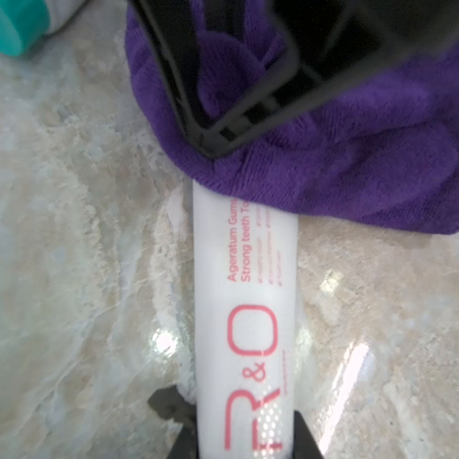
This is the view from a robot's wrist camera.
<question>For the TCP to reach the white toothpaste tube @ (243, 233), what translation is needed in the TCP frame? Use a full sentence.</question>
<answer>Go 0.1 centimeters to the left, 5.3 centimeters up and 2.2 centimeters forward.</answer>
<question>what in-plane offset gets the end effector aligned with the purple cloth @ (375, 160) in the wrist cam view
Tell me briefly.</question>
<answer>About 4.8 centimeters to the right and 7.0 centimeters up.</answer>
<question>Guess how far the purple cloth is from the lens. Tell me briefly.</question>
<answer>Roughly 10.7 centimeters.</answer>
